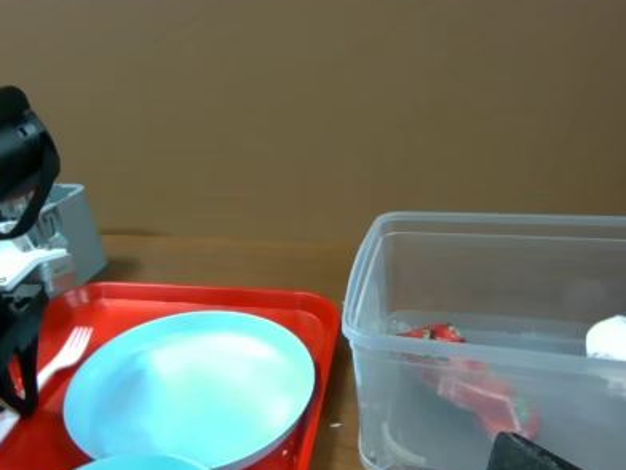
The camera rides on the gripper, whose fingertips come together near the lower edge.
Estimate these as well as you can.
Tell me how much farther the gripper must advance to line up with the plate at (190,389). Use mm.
approx. 253 mm
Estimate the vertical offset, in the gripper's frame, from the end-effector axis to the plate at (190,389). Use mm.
down 182 mm
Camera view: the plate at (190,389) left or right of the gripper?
left
